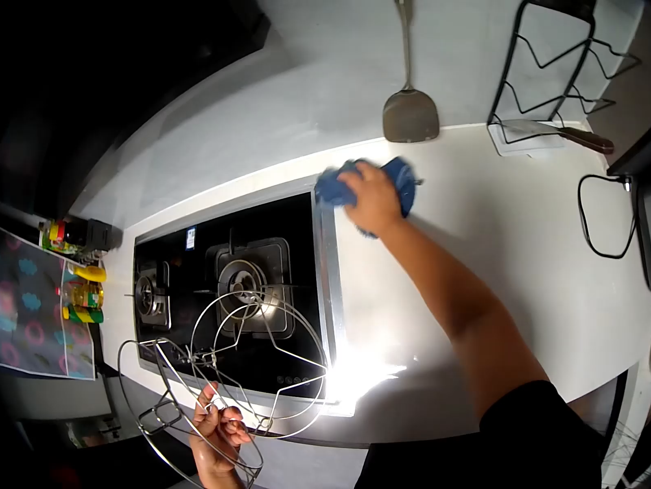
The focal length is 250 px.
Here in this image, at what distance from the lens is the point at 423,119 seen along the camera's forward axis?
34.7 cm

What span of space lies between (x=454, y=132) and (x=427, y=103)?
14.3 centimetres

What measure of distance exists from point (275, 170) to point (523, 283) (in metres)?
0.55

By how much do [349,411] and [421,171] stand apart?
48.9 centimetres

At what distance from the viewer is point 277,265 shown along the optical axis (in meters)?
0.49

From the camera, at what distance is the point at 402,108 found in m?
0.34

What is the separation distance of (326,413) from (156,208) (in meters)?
0.80

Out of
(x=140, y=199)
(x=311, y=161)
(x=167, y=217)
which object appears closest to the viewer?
(x=311, y=161)

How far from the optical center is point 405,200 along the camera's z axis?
0.43 m

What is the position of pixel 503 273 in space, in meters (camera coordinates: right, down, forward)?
(0.301, 0.050, 0.346)

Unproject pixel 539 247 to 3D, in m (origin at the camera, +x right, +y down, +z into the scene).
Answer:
(0.379, 0.006, 0.327)

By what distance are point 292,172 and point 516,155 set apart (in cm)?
47.5

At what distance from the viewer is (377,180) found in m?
0.41

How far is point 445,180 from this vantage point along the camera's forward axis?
0.42 meters

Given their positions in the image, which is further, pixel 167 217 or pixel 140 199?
pixel 140 199

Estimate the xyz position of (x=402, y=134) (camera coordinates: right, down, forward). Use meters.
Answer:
(0.124, -0.183, 0.376)

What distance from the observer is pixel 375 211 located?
1.283 ft

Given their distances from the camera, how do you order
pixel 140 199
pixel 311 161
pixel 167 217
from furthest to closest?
pixel 140 199
pixel 167 217
pixel 311 161

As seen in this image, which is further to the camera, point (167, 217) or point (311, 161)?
point (167, 217)

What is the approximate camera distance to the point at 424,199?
428mm

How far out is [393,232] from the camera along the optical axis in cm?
37.0

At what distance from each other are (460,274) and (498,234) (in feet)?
0.55
